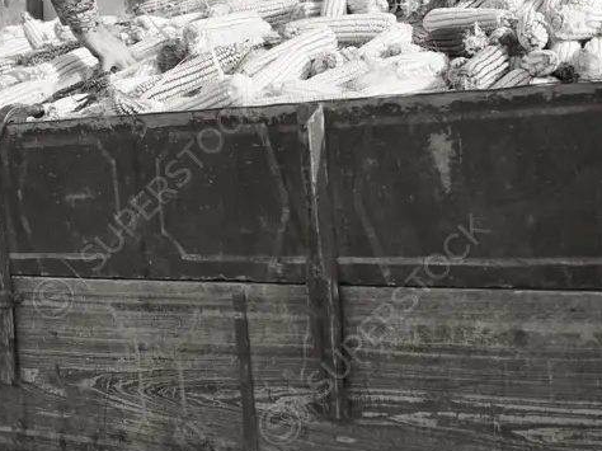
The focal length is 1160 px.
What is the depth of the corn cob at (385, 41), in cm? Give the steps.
Edges: (358, 58), (409, 24)
Real size ~ 16.6 cm
Apparent size = sqrt((409 - 358)**2 + (58 - 24)**2) = 61 px
Depth = focal length * real size / apparent size = 1160 * 16.6 / 61 = 315.7 cm
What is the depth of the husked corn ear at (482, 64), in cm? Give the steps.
Edges: (451, 87), (508, 51)
Real size ~ 16.7 cm
Apparent size = sqrt((508 - 451)**2 + (87 - 51)**2) = 67 px
Depth = focal length * real size / apparent size = 1160 * 16.7 / 67 = 289.1 cm
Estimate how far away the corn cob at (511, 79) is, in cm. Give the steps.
Edges: (492, 84), (531, 76)
Real size ~ 9.9 cm
Apparent size = sqrt((531 - 492)**2 + (84 - 76)**2) = 40 px
Depth = focal length * real size / apparent size = 1160 * 9.9 / 40 = 287.1 cm
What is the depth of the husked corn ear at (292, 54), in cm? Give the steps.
Edges: (250, 81), (336, 36)
Real size ~ 25.7 cm
Apparent size = sqrt((336 - 250)**2 + (81 - 36)**2) = 97 px
Depth = focal length * real size / apparent size = 1160 * 25.7 / 97 = 307.3 cm
